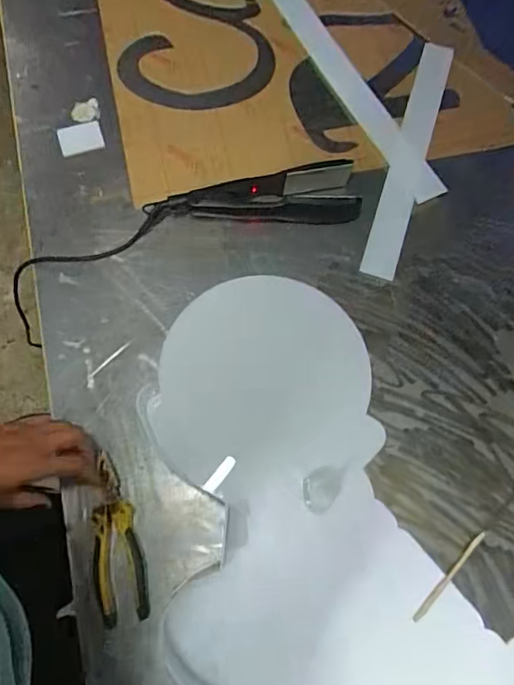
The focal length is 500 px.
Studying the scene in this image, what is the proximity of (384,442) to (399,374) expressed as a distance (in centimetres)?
9.8

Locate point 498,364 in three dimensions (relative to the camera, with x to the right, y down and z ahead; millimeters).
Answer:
(336, 31, 695)

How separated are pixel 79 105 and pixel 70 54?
12.8 centimetres

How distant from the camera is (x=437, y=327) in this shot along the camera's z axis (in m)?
0.719

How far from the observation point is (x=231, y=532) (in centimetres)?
59.6

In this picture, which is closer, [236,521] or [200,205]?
[236,521]

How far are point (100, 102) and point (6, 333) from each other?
35.40 inches

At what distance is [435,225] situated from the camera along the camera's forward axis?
771 millimetres

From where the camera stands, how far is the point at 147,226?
28.91 inches

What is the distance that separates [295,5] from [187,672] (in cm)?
102.9

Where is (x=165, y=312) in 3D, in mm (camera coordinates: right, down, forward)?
(-128, -42, 694)

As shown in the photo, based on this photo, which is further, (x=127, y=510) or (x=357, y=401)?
(x=357, y=401)

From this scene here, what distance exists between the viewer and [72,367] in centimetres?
66.9

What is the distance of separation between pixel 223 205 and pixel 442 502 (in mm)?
505

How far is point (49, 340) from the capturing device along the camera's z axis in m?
0.680

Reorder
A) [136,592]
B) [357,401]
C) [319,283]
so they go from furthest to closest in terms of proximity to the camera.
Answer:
[319,283] → [357,401] → [136,592]

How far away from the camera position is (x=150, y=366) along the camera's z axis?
0.666 meters

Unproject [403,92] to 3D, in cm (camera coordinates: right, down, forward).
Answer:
(25.0, -42.8, 85.7)

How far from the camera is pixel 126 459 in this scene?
62.3 centimetres

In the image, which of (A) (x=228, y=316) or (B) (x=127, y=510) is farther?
(A) (x=228, y=316)

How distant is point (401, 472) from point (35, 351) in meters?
1.188

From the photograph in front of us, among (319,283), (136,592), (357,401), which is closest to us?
(136,592)

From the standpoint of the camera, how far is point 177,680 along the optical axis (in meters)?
0.545
